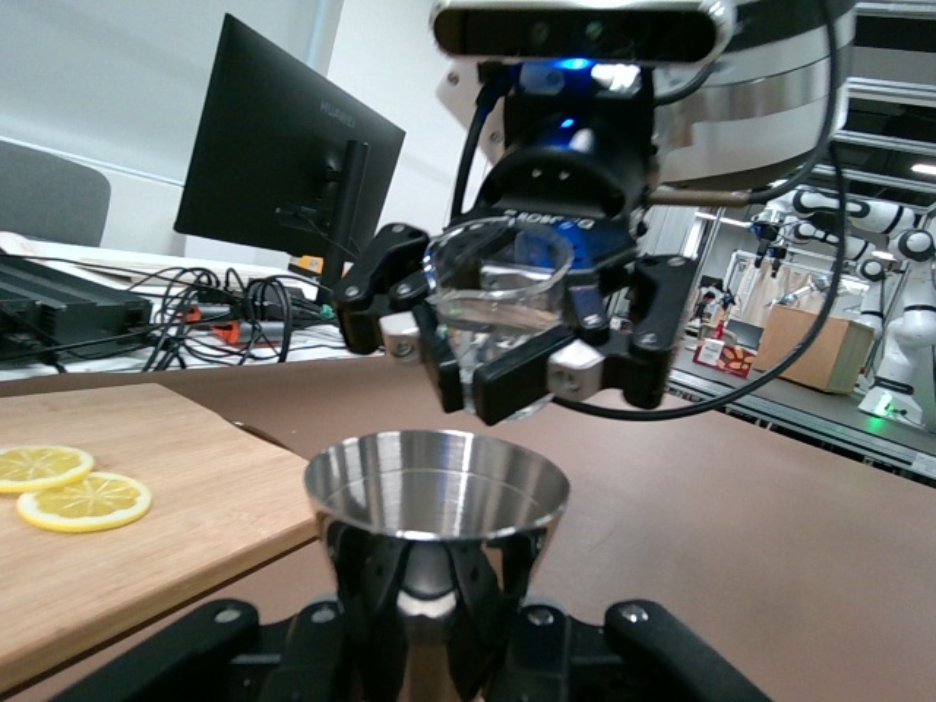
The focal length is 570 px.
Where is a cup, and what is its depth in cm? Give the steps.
Pixel: (495, 271)
Edge pixels: (438, 327), (562, 283)
Span in pixels = √((562 - 438)² + (327 - 283)²) = 132 px
Actual span ≈ 4.8 cm
Distance = focal length × actual span / span in pixels = 570 × 4.8 / 132 = 20.7 cm
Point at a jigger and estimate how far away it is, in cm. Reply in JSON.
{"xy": [436, 519], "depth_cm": 12.4}
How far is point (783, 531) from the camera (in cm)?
61.0
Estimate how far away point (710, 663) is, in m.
0.09
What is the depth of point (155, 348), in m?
0.59
